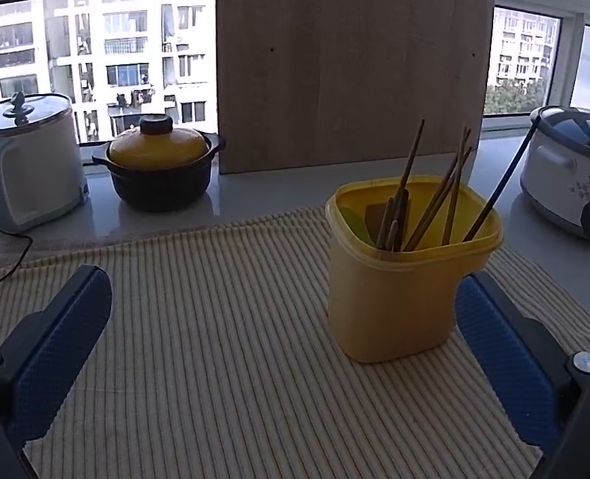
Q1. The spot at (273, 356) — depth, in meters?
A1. 0.385 meters

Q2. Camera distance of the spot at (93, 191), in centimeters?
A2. 60.8 centimeters

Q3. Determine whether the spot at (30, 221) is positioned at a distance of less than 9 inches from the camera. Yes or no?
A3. no

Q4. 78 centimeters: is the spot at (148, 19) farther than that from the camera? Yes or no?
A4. no

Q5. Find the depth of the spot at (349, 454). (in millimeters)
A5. 302 millimeters

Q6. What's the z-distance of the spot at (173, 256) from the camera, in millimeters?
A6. 493 millimeters

